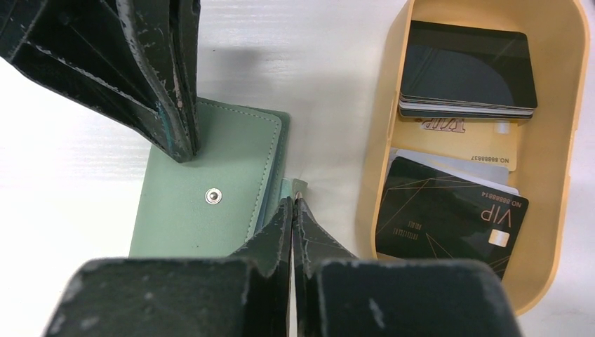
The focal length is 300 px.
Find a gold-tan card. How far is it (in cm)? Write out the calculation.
Position in the image: (471, 140)
Edges: (453, 157), (460, 119)
Apparent size = √((460 - 453)² + (157 - 119)²) = 39 px
True size ≈ 2.4 cm
Distance = focal length × true size / apparent size = 300 × 2.4 / 39 = 18.5 cm
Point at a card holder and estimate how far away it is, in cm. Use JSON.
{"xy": [186, 227], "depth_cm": 16.1}
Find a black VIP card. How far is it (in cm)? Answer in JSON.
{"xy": [449, 217], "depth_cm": 17.3}
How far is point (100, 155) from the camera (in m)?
0.184
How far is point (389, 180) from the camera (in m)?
0.169
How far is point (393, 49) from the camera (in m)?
0.172
